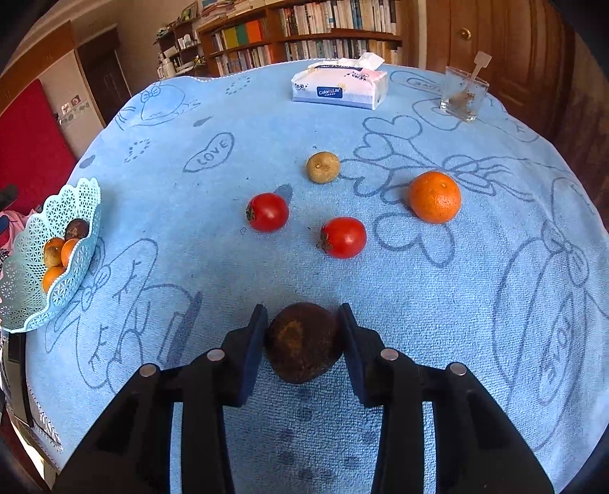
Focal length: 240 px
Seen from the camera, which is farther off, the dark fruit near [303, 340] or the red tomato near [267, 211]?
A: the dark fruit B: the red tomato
B
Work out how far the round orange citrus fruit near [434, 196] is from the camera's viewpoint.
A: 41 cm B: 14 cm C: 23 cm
B
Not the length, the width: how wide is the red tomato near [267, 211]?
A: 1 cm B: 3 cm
B
